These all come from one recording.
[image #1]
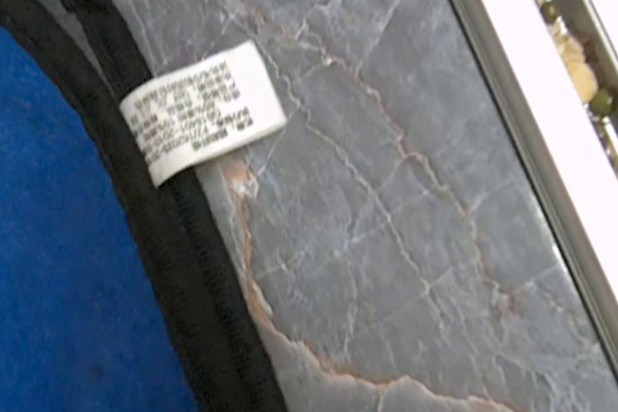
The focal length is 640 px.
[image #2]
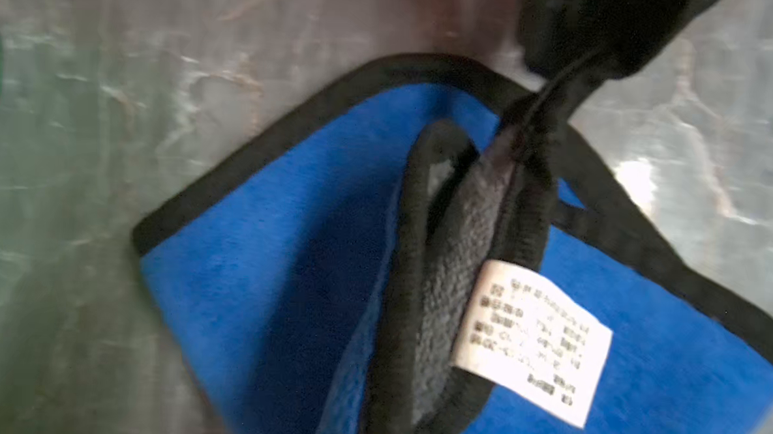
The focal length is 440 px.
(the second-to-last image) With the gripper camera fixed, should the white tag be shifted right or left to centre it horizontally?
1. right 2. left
1
